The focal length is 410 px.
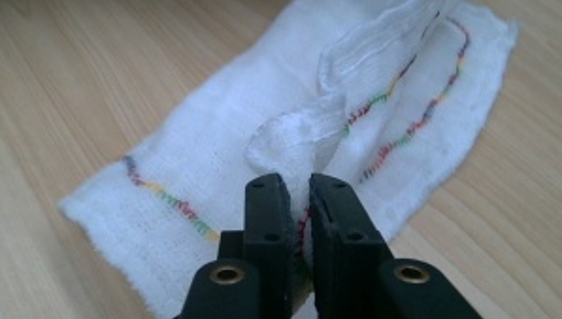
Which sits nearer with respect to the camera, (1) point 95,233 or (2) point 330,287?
(2) point 330,287

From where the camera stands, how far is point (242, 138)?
19.7 cm

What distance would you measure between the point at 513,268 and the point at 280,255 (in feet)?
0.527

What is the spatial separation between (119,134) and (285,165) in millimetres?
101

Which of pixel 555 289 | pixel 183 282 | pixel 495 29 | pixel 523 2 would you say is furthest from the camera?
pixel 523 2

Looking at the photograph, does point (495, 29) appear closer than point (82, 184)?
No

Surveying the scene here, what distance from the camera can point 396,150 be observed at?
0.216 m

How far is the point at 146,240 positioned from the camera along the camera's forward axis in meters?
0.164

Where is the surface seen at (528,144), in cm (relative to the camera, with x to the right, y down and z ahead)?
(14.1, -0.8, 24.0)

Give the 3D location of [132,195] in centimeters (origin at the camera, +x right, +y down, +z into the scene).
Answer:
(-6.5, 1.6, 17.5)

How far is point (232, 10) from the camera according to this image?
0.865 ft

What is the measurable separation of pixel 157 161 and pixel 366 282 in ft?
0.440

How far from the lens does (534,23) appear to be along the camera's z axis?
0.316 m

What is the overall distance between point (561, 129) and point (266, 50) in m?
0.181

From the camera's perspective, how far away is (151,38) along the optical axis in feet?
0.774

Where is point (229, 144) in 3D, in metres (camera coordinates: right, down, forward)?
(-0.025, -0.007, 0.194)

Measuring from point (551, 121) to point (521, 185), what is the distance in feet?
0.203

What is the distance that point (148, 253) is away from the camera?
161 millimetres

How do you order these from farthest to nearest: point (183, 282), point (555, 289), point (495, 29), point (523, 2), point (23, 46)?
1. point (523, 2)
2. point (495, 29)
3. point (23, 46)
4. point (555, 289)
5. point (183, 282)

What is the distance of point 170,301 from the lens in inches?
5.95

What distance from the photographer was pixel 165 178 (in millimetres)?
182

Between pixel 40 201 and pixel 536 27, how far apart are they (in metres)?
0.344
